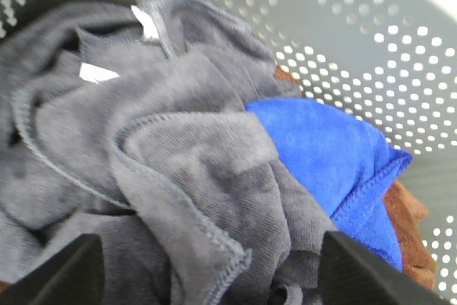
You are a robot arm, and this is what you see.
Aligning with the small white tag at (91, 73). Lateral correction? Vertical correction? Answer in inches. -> Left by 2.5 in / up by 1.7 in.
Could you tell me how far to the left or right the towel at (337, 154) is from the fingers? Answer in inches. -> Right by 3.4 in.
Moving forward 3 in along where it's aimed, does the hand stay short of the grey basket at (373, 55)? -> Yes.
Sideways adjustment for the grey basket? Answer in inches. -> Right by 3.9 in.
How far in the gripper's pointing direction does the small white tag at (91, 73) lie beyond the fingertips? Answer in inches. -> 4.3 in.
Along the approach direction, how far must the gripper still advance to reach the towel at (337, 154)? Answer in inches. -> 5.2 in.
